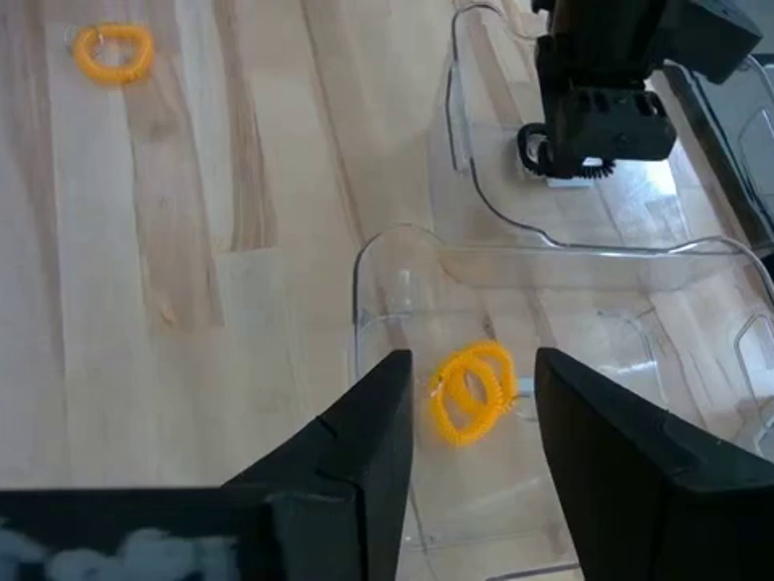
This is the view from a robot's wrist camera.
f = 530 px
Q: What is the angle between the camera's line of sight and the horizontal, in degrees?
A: 66
